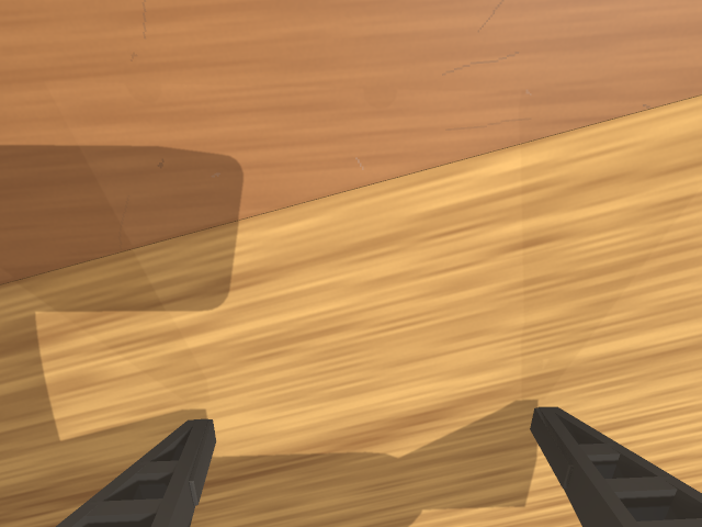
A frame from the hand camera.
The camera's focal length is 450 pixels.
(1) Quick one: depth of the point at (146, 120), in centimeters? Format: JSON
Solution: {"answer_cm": 7.8}
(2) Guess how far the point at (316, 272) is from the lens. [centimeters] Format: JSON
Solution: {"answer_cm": 9.1}
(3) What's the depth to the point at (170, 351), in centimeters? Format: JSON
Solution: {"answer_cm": 9.8}
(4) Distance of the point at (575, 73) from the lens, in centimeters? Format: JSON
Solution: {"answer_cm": 7.8}
